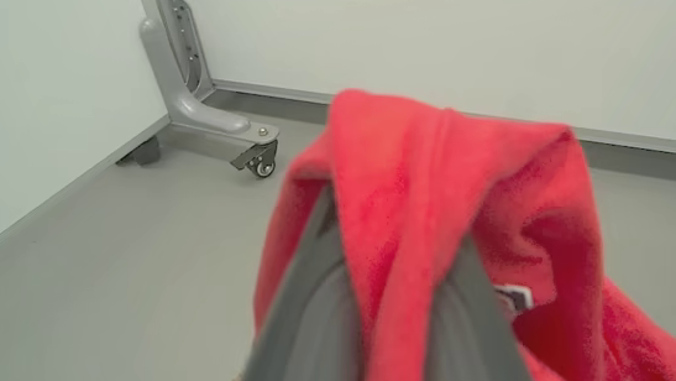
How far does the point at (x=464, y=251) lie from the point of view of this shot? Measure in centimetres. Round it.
8 centimetres or so.

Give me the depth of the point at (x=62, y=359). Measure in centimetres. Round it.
Maybe 78 centimetres.

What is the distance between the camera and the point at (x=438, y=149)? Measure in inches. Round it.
It's about 4 inches away.

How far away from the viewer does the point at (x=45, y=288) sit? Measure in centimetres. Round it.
Somewhere near 89 centimetres.

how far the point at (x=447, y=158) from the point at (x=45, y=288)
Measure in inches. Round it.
I'd say 36 inches.

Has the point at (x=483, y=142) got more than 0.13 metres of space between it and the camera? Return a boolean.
False

